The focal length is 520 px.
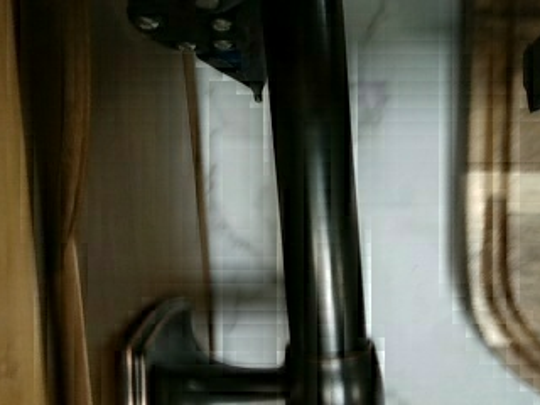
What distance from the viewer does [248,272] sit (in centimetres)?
22.4

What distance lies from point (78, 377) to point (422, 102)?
0.522ft

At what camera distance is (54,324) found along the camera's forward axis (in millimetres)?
104

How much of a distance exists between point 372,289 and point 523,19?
11.9 centimetres

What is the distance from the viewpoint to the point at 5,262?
0.099 metres

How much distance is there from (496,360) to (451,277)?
39mm

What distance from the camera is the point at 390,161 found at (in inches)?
8.30

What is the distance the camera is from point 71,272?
110 millimetres

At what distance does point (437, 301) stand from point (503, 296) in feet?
0.089

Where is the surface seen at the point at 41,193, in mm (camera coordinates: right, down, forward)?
(-44, -2, 101)

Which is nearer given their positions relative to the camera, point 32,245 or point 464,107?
point 32,245

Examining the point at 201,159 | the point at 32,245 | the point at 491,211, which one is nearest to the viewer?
the point at 32,245

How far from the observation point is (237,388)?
5.57 inches

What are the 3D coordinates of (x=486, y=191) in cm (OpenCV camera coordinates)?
(8.1, -0.4, 19.3)

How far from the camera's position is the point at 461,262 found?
8.27 inches

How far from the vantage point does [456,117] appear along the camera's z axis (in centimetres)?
20.5

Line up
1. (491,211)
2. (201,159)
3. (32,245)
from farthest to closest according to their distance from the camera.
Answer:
(201,159)
(491,211)
(32,245)

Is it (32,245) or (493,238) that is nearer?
(32,245)

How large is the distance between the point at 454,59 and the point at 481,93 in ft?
0.069

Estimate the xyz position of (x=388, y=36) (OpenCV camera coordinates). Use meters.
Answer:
(0.048, -0.067, 0.206)

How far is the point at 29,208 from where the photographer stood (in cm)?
9.8

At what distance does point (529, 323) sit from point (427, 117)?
0.088 metres

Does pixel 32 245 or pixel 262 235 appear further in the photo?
pixel 262 235
